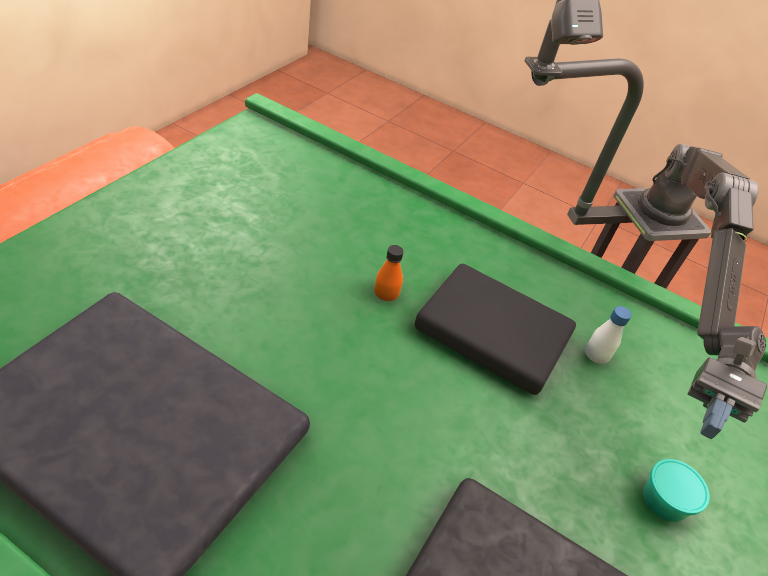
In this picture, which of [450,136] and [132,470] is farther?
[450,136]

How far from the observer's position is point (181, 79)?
308.8cm

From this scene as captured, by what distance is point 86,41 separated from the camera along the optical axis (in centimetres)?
253.2

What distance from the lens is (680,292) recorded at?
9.282 feet

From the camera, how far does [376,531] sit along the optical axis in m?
1.034

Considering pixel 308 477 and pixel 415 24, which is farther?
pixel 415 24

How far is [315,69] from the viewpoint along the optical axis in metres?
3.796

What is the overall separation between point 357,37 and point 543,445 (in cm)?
321.0

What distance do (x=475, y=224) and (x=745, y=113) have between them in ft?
6.640

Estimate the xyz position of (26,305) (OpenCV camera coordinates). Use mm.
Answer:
(-717, 35, 1252)

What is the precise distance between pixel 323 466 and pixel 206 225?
687 mm

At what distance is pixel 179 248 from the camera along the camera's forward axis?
142.7cm

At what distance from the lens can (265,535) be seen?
1003mm

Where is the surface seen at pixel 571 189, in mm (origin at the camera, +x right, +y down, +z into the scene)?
(987, -519, 3287)

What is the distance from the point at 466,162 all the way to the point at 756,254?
4.995ft

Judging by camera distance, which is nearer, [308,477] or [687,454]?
[308,477]

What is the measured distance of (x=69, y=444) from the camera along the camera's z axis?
1009 mm

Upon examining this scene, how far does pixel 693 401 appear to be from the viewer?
133.3 centimetres

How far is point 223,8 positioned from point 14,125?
3.929ft

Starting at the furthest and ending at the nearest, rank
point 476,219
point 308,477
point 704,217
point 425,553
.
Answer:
point 704,217
point 476,219
point 308,477
point 425,553

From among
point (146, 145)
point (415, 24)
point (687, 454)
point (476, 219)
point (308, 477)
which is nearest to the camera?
point (308, 477)

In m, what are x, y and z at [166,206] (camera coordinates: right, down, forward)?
(-0.530, -0.199, 1.521)

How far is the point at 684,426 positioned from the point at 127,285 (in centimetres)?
119.9
